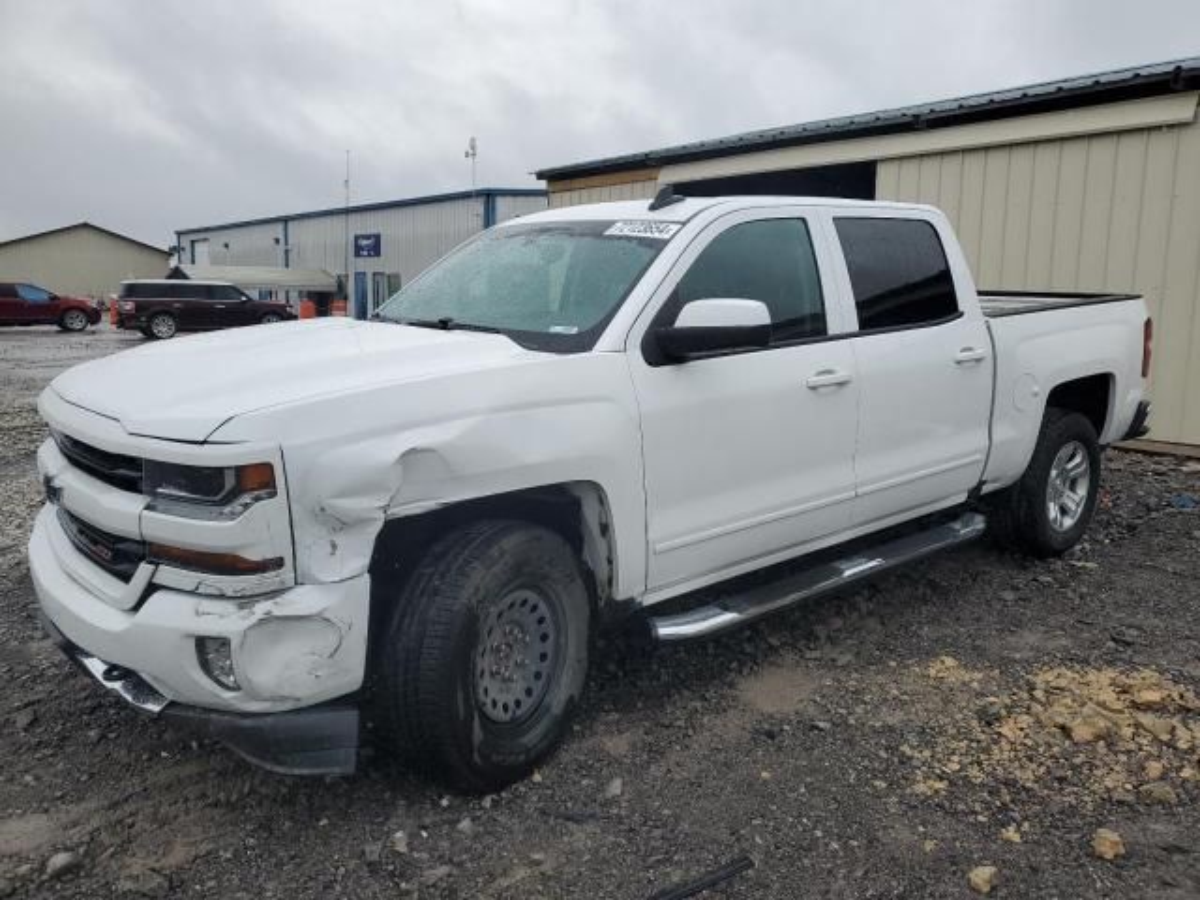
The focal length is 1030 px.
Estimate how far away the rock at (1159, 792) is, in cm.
330.7
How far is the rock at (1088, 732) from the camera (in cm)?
370.7
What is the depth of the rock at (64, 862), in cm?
289.5
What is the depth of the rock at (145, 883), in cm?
284.5
